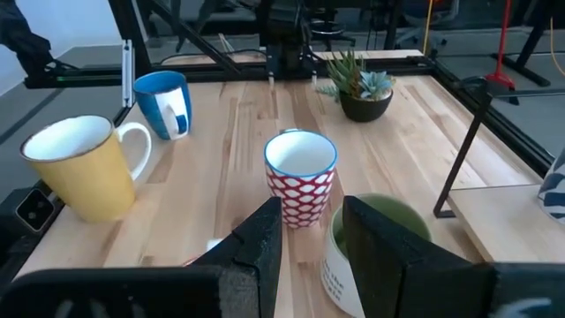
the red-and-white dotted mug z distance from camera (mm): 299
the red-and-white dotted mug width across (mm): 72
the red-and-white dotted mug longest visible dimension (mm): 124
